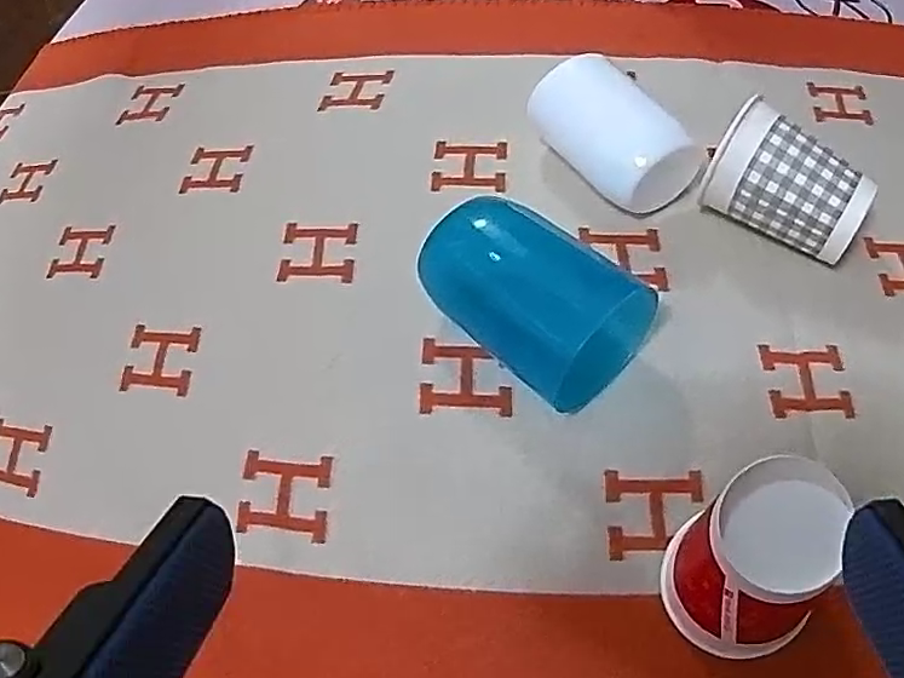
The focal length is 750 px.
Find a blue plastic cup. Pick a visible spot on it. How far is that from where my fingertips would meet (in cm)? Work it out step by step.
Where the fingertips would meet: at (527, 493), depth ≈ 13.1 cm
Blue plastic cup: at (556, 310), depth ≈ 31.5 cm
Forward = object depth - fingertip depth = 31.5 - 13.1 = 18.4 cm
Right of the fingertips ≈ 1.2 cm
Down from the fingertips ≈ -3.0 cm
Distance = √(forward² + right² + down²) = √(18.4² + 1.2² + (-3.0)²) = 18.7 cm
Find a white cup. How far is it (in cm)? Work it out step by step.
Pixel: (596, 119)
Edge pixels: (547, 74), (679, 194)
Size in pixels = √((679 - 547)² + (194 - 74)²) = 178 px
Real size ≈ 10.1 cm
Depth = focal length × real size / size in pixels = 750 × 10.1 / 178 = 42.6 cm
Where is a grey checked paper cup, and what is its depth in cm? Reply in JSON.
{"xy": [784, 184], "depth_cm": 36.4}
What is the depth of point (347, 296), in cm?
39.1
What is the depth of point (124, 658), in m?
0.074
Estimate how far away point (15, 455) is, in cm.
33.2
